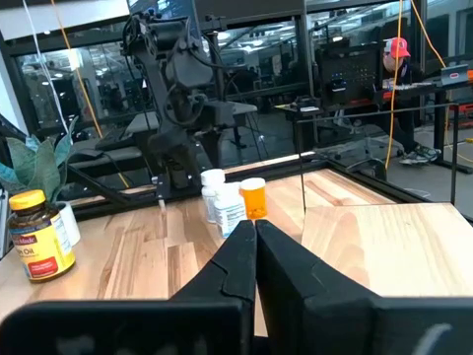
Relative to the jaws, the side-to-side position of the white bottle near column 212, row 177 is 38 mm left.
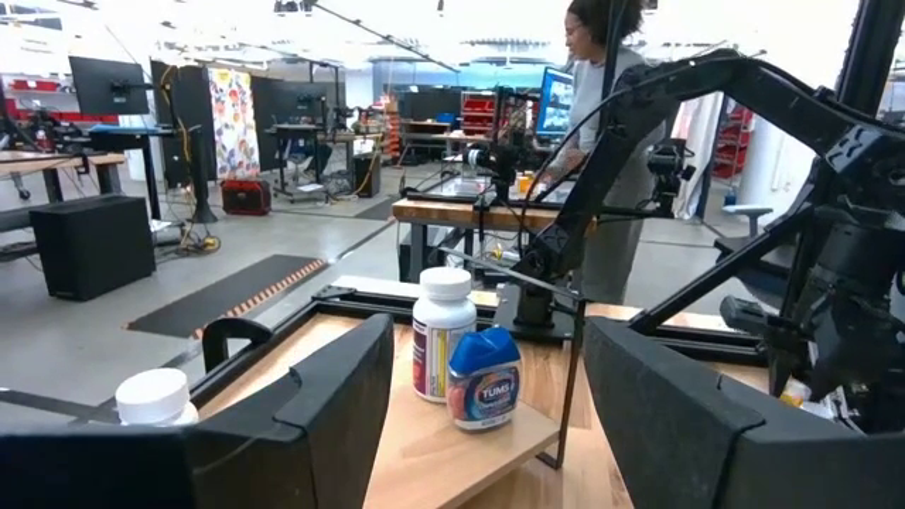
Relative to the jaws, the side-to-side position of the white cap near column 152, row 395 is 225 mm left.
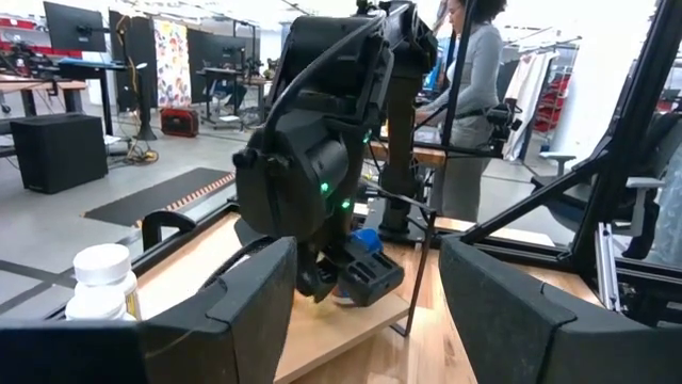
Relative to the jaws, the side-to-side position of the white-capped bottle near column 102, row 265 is 231 mm left.
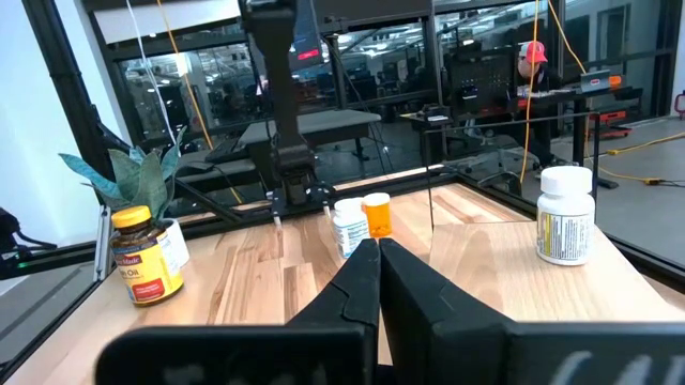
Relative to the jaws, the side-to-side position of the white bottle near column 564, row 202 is 200 mm right.
